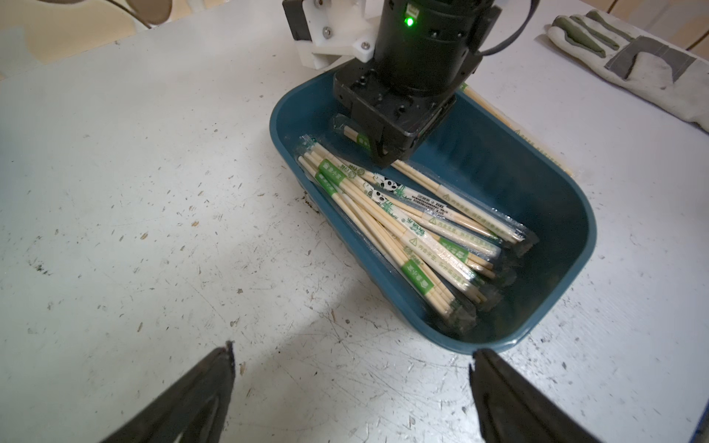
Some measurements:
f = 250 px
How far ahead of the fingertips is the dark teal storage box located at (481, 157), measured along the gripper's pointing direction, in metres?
about 0.181 metres
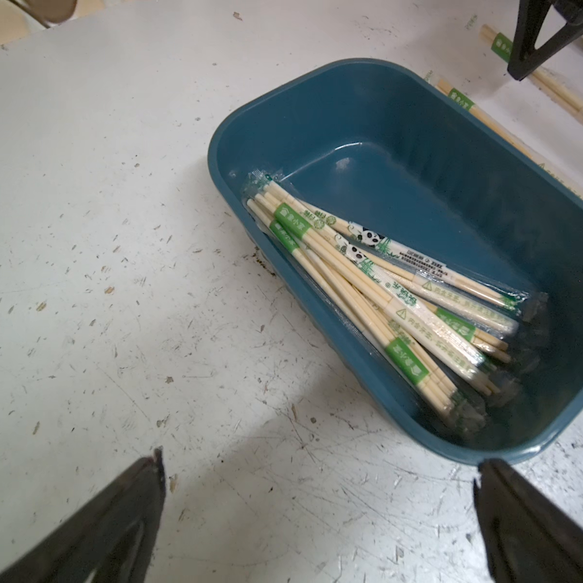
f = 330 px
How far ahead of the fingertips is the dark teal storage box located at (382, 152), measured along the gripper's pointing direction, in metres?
about 0.253 metres
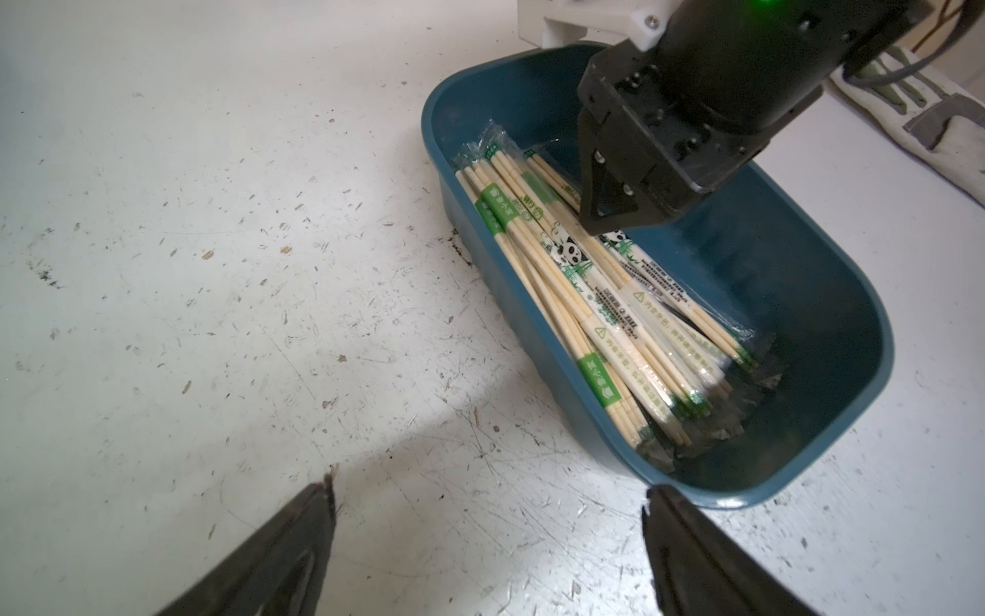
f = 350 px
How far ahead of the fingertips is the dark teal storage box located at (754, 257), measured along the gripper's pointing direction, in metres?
about 0.143 metres
